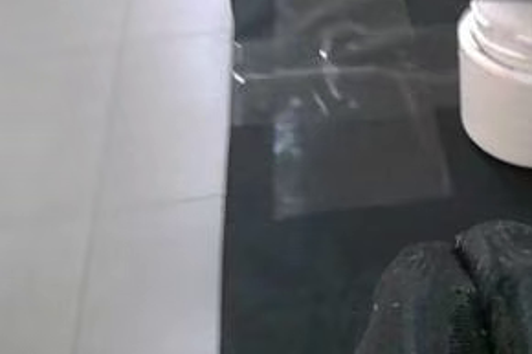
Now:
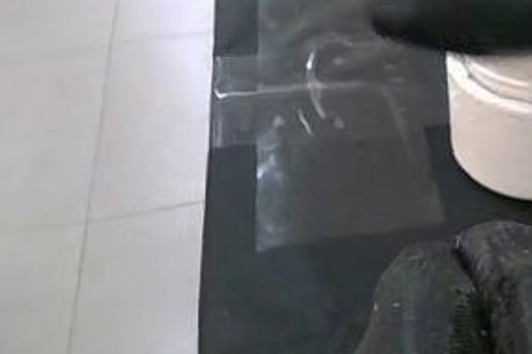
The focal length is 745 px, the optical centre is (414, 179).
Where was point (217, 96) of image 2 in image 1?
[236, 79]
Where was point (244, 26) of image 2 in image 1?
[262, 13]
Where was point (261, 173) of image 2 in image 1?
[279, 149]
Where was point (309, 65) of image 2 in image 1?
[323, 52]
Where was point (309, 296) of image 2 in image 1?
[324, 261]
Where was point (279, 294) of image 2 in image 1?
[297, 259]
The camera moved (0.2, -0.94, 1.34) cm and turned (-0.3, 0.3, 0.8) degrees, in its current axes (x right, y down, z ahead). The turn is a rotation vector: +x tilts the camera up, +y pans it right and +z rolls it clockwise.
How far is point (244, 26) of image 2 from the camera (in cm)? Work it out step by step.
Match in image 1: (262, 13)
Lens distortion: small
Corrected for the turn = (262, 13) rotated by (0.3, -0.3, -0.8) degrees = (255, 11)
Parallax in y = 11 - 26 = -15 px
Pixels from centre = 11 - 179 = -168 px
Depth = (focal length × move down - pixels from centre × move ahead) / parallax = (745 × (-0.94) - (-168) × 1.34) / (-15) = (-700.3 - (-225.12)) / (-15) = -475.18 / (-15) = 31.7 cm
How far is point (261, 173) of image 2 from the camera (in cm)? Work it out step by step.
Match in image 1: (279, 149)
Lens distortion: small
Corrected for the turn = (279, 149) rotated by (0.3, -0.3, -0.8) degrees = (275, 147)
Parallax in y = 147 - 173 = -26 px
Pixels from centre = 147 - 179 = -32 px
Depth = (focal length × move down - pixels from centre × move ahead) / parallax = (745 × (-0.94) - (-32) × 1.34) / (-26) = (-700.3 - (-42.88)) / (-26) = -657.42 / (-26) = 25.3 cm
